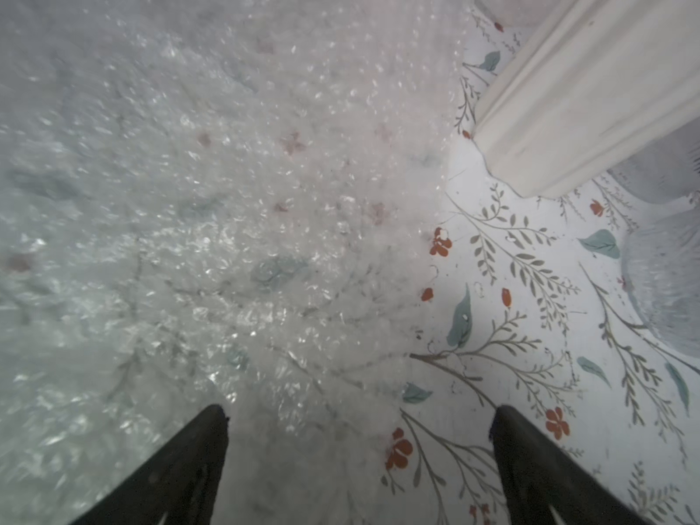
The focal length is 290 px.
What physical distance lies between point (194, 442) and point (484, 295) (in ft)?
0.468

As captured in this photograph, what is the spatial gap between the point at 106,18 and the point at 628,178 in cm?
34.5

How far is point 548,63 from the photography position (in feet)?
0.439

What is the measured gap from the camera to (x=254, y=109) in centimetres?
15.9

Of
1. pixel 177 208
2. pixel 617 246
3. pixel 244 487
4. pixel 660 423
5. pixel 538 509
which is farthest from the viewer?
pixel 617 246

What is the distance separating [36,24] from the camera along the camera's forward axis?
0.146 metres

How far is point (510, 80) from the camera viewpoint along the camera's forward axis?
160mm

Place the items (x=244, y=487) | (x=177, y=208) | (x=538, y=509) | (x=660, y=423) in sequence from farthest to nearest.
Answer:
(x=660, y=423) > (x=177, y=208) > (x=244, y=487) > (x=538, y=509)

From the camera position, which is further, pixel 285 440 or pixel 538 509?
pixel 285 440

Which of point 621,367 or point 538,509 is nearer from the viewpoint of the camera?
point 538,509

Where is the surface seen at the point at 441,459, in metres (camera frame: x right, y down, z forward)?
(0.041, 0.082, 0.131)

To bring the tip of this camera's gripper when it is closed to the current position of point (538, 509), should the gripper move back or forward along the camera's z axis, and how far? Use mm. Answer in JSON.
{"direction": "back", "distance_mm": 18}

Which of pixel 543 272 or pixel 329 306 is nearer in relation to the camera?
pixel 329 306

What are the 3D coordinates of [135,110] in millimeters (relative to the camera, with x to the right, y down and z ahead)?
(-103, -68, 145)

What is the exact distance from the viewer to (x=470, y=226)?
0.557 ft

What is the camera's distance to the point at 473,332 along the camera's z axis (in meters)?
0.151

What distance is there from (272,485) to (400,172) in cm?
15.2

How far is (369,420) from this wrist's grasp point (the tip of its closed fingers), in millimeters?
37

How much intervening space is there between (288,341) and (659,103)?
0.593 ft

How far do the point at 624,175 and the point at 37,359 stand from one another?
1.144ft

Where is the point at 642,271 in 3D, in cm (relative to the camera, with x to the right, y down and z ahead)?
(18.4, 0.5, 17.7)

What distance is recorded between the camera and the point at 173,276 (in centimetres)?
12.8

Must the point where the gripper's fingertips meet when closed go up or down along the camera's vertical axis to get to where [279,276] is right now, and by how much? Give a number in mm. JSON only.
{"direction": "up", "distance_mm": 43}

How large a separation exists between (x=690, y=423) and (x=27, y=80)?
38.4cm

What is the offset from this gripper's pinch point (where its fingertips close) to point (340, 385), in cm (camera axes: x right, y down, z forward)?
(-0.8, 0.1, 3.5)

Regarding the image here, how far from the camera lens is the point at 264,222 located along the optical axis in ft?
0.470

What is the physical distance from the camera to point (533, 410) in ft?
0.482
